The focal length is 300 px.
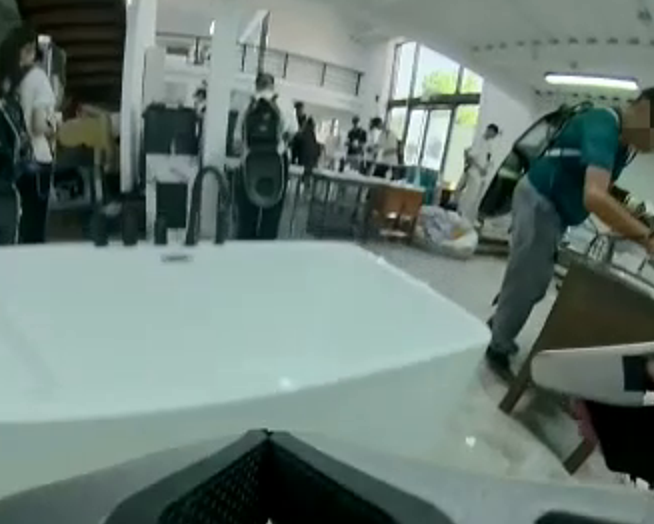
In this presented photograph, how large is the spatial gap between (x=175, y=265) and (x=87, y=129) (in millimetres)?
2464

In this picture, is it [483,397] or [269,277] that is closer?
[269,277]

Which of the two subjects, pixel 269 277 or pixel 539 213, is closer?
pixel 269 277

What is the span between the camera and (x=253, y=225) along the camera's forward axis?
2.563m

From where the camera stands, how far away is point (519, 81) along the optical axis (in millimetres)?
4127

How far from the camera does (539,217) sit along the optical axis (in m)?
1.367

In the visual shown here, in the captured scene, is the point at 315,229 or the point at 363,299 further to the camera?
the point at 315,229

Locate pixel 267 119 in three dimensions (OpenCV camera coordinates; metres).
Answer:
(-0.435, -1.117, 2.208)

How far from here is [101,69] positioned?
9.962ft

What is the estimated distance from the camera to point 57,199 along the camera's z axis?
2.137m

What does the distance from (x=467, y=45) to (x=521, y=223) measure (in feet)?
11.983

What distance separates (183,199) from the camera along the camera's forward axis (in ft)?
7.937

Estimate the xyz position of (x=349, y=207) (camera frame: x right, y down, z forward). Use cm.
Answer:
(29.9, -73.5, 405.3)

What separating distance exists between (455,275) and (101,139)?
3905 mm

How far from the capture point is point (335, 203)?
3876 mm

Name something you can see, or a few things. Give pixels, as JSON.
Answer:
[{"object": "bathtub", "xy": [155, 341]}]

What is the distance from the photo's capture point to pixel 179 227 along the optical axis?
2.476 metres

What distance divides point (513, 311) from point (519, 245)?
38.2 centimetres
